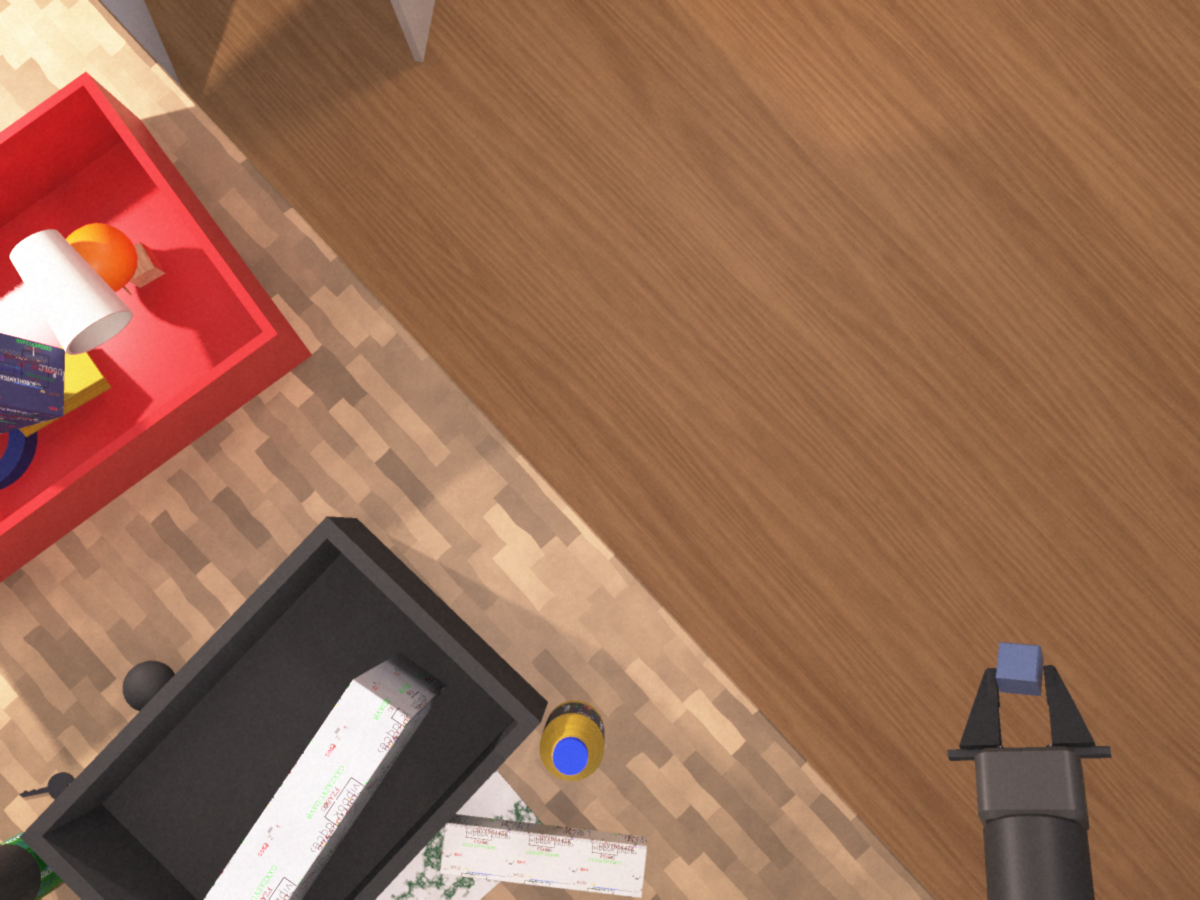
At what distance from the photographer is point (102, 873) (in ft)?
3.30

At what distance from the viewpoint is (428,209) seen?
1926 millimetres

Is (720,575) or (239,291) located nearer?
(239,291)

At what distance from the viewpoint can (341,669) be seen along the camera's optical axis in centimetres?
110.5

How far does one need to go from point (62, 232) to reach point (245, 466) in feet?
0.99

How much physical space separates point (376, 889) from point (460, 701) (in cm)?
19.2

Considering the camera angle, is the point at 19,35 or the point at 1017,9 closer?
the point at 19,35

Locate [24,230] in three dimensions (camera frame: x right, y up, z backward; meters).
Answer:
(-0.577, 0.220, -1.139)

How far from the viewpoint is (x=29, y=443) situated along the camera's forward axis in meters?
1.11

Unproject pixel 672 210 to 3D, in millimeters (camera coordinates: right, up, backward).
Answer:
(123, 405, -1922)

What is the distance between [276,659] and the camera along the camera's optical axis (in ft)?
3.63

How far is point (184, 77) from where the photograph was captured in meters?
1.95

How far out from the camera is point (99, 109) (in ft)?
3.53

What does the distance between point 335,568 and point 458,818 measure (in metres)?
0.27

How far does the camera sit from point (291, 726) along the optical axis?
3.613ft

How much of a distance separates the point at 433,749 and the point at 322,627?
0.526 ft

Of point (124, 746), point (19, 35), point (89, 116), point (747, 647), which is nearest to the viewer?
point (124, 746)

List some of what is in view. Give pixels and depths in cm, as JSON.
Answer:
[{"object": "cup", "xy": [70, 292], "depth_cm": 98.9}, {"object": "bottle", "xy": [573, 741], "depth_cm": 97.1}]
